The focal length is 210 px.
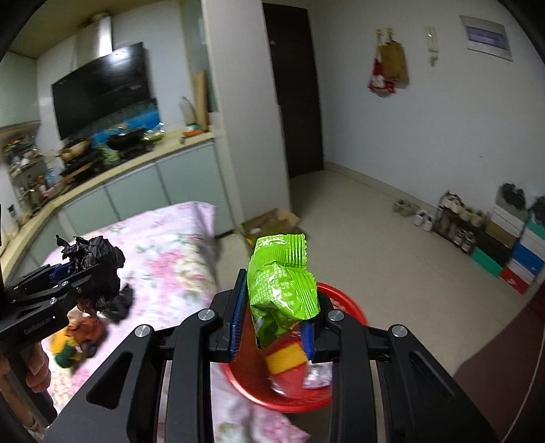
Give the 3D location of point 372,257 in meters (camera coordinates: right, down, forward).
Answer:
(0.628, 0.222, 1.208)

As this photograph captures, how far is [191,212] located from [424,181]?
1.775 metres

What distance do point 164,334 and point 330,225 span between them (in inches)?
60.81

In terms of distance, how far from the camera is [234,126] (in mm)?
976

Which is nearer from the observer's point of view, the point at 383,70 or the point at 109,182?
the point at 109,182

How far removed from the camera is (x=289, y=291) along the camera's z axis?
80 mm

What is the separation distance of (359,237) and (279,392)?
4.073 ft

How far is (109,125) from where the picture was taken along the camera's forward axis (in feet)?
3.901

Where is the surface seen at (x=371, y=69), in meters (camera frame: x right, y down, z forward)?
(0.870, -1.334, 1.349)

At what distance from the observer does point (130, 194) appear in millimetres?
1074

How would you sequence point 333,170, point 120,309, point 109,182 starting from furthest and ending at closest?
point 333,170
point 109,182
point 120,309

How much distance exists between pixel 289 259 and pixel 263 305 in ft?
0.083

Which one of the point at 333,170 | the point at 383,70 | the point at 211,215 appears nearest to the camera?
the point at 211,215

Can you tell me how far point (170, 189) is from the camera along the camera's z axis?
1.204 metres

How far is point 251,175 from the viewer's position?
1150 mm

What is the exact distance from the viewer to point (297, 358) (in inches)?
14.16

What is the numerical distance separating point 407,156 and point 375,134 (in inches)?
15.10

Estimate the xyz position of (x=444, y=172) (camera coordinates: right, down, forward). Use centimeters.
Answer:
(134.5, -39.3, 121.8)

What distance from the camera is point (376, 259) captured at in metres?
1.183

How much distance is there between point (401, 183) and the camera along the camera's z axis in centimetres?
167.0

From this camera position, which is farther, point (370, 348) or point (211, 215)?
point (211, 215)

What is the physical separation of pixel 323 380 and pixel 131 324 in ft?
1.125

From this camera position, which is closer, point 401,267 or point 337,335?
point 337,335
